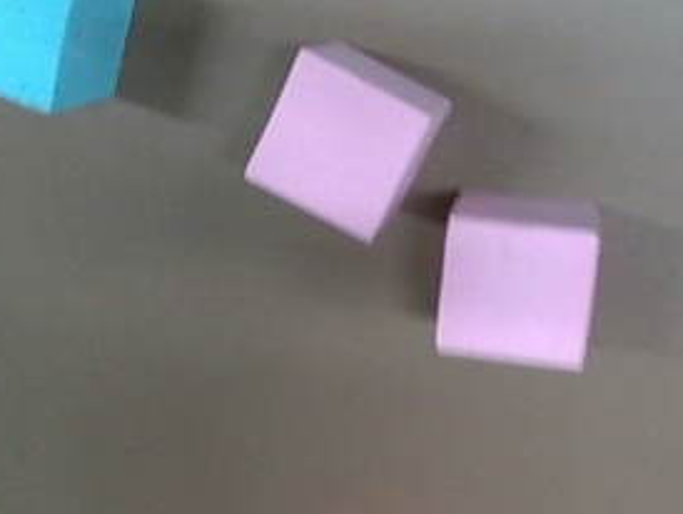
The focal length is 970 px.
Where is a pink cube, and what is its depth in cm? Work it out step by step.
Pixel: (519, 273)
Edge pixels: (442, 272), (593, 287)
Apparent size = sqrt((593 - 442)**2 + (287 - 272)**2) = 152 px
True size ~ 6.3 cm
Distance = focal length * true size / apparent size = 970 * 6.3 / 152 = 40.2 cm
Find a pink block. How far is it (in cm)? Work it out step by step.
Pixel: (347, 135)
Edge pixels: (278, 104), (416, 175)
Apparent size = sqrt((416 - 278)**2 + (175 - 104)**2) = 155 px
True size ~ 6.3 cm
Distance = focal length * true size / apparent size = 970 * 6.3 / 155 = 39.4 cm
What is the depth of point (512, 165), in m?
0.451
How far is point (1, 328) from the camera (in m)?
0.498
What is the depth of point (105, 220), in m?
0.477
